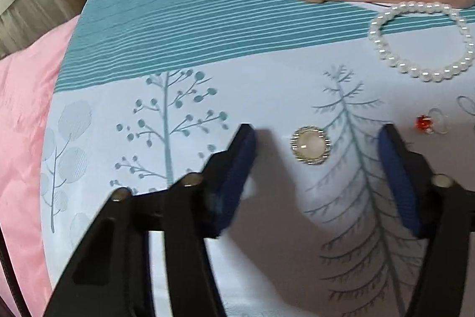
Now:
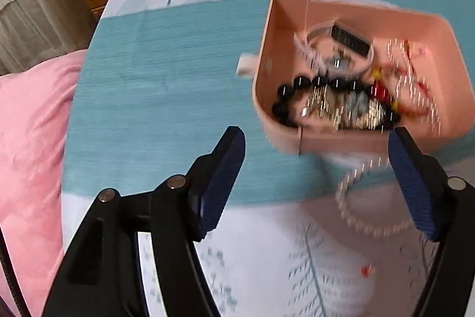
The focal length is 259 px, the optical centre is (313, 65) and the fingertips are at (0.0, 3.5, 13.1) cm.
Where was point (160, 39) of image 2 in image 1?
out of view
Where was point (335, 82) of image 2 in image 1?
out of view
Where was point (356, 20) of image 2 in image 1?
out of view
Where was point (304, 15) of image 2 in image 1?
out of view
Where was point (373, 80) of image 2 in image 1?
out of view
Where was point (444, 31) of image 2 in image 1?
out of view
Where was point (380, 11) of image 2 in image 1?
out of view
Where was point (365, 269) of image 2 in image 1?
[421, 121]
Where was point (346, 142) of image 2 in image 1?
out of view
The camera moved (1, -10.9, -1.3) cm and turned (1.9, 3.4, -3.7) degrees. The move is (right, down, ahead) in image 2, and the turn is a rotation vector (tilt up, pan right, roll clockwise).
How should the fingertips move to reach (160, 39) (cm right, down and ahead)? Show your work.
Match in image 1: out of view, so can't triangulate
Depth ≈ 25.0 cm
Right of the camera ≈ -17.0 cm
Down from the camera ≈ -2.9 cm
Offset = (right, down, depth) - fingertips = (-17.0, -2.9, 25.0) - (0.0, 3.5, 13.1) = (-17.0, -6.4, 11.9) cm
Is that point where the fingertips would close? no
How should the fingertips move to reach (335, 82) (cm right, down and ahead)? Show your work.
Match in image 1: out of view, so can't triangulate
Depth ≈ 21.1 cm
Right of the camera = (x - centre x) × depth / focal length = (335 - 313) × 21.1 / 259 = 1.8 cm
Down from the camera = (y - centre y) × depth / focal length = (82 - 65) × 21.1 / 259 = 1.4 cm
Offset = (right, down, depth) - fingertips = (1.8, 1.4, 21.1) - (0.0, 3.5, 13.1) = (1.8, -2.1, 8.0) cm
Is that point where the fingertips would close? no
